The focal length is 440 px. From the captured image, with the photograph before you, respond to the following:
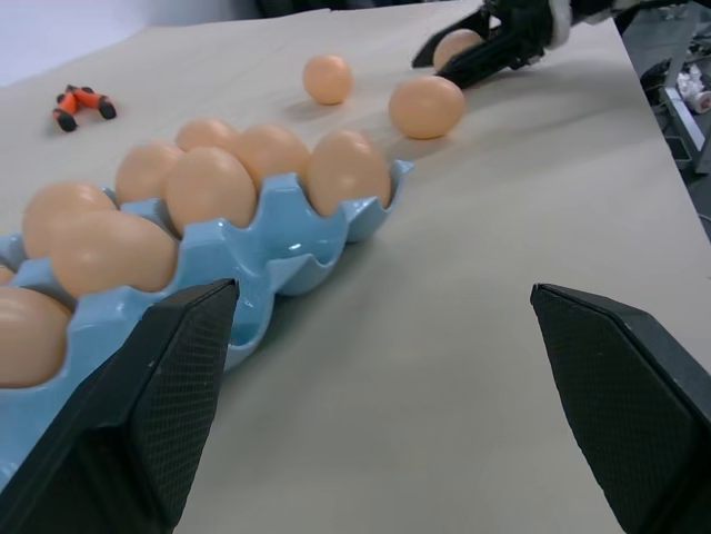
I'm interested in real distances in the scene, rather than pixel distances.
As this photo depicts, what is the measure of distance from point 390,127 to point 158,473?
0.321 meters

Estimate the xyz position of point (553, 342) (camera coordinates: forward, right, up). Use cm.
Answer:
(9.4, 4.3, -1.6)

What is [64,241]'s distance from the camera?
6.39 inches

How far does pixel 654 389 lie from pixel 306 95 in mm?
427

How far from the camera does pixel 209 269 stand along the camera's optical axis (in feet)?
0.583

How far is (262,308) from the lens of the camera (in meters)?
0.169

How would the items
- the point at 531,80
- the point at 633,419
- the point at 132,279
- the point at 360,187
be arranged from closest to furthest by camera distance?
the point at 633,419 → the point at 132,279 → the point at 360,187 → the point at 531,80

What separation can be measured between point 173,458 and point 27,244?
0.563 ft

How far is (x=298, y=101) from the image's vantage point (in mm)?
423

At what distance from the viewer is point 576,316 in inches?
3.31

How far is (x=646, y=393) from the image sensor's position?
0.212 feet

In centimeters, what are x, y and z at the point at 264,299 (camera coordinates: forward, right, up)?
(16.8, -3.4, -1.2)

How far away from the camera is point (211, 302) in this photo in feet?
0.284

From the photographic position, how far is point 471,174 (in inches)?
10.75

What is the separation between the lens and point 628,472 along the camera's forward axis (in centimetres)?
6.9

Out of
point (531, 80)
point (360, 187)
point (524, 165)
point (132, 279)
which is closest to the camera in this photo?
point (132, 279)

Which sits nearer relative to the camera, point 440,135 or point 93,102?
point 440,135

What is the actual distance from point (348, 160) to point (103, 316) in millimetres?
123

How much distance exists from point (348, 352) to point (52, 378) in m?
0.104

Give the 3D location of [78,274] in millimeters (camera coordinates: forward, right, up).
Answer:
(159, -101, -2)

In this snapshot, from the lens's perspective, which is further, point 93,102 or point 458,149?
point 93,102

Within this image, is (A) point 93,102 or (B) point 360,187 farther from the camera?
(A) point 93,102

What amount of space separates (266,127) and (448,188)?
112 millimetres
